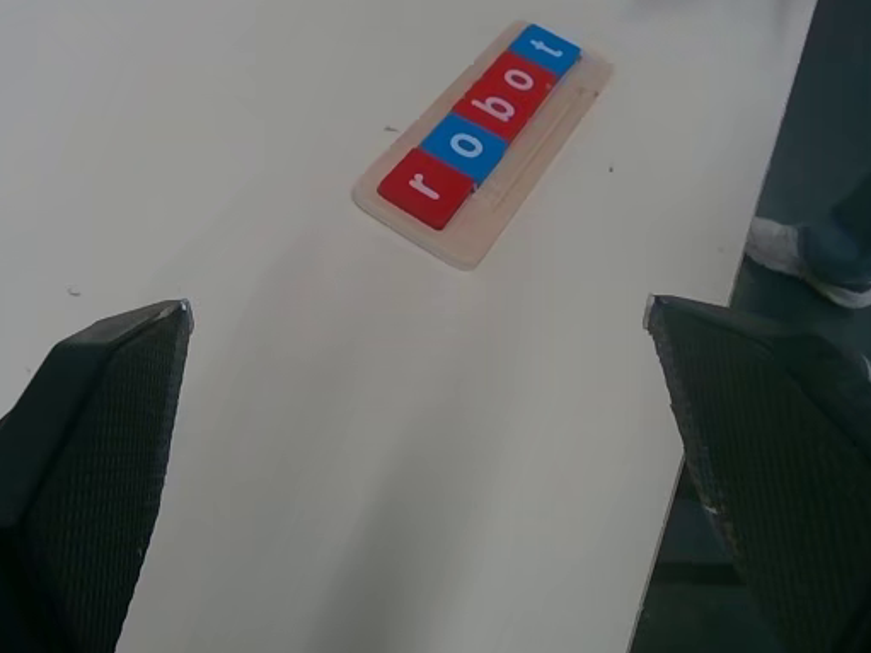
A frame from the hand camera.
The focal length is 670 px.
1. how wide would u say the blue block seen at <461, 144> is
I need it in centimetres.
3.1
